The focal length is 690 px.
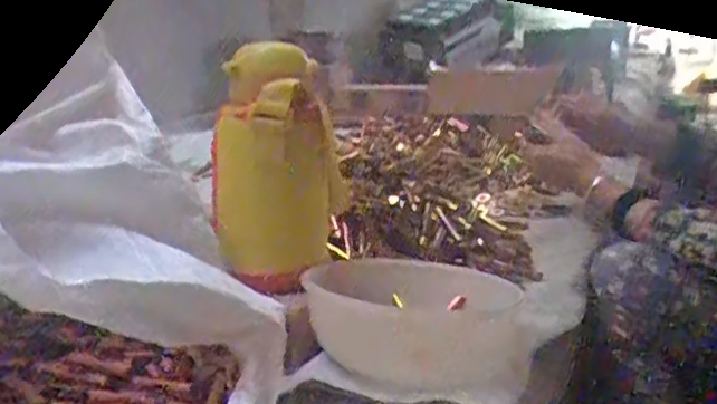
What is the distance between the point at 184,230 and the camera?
0.472 meters

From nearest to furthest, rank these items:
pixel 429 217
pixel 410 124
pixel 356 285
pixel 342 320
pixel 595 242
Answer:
pixel 342 320 → pixel 356 285 → pixel 429 217 → pixel 595 242 → pixel 410 124

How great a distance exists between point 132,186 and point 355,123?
82.9 cm

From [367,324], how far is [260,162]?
13.9 centimetres

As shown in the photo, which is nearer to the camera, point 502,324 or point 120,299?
point 120,299

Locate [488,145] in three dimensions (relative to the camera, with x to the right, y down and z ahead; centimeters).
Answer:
(20.0, -8.7, 106.4)

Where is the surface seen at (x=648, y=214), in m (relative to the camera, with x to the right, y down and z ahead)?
(0.333, 0.015, 0.794)

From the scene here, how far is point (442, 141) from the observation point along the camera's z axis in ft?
3.314

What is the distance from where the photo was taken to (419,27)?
155.3 centimetres

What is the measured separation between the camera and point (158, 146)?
19.14 inches

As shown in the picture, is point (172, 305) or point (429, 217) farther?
point (429, 217)

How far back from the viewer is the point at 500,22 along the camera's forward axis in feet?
4.786

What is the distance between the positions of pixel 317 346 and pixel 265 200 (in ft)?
0.370

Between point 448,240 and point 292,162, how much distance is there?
0.254m

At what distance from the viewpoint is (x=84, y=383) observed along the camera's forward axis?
42.6 cm

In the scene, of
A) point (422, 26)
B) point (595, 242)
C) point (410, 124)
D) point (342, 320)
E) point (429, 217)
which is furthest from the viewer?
point (422, 26)

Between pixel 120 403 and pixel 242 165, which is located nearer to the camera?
pixel 120 403

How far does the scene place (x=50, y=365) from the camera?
439 millimetres

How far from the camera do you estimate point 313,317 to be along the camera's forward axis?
47.4 centimetres

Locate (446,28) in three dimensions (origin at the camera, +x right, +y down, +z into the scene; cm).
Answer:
(19.5, -38.6, 153.6)

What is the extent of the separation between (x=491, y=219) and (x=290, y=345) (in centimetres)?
41.5

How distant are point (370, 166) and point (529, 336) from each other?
9.12 inches

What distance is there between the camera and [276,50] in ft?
1.552
